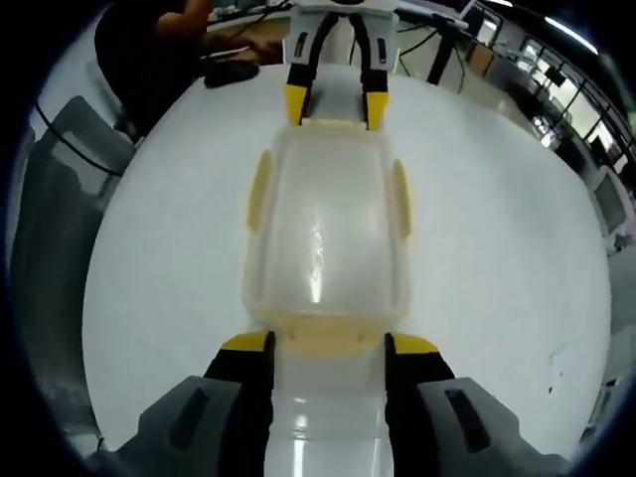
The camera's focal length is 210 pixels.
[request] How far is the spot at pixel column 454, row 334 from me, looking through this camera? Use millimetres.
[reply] 125
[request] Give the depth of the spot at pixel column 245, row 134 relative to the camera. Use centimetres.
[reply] 18.8
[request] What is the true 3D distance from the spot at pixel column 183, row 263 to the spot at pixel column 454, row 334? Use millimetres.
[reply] 214
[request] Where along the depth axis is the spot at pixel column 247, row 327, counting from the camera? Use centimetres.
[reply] 12.3
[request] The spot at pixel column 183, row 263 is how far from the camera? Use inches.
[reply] 5.4
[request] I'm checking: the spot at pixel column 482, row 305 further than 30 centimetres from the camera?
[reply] No
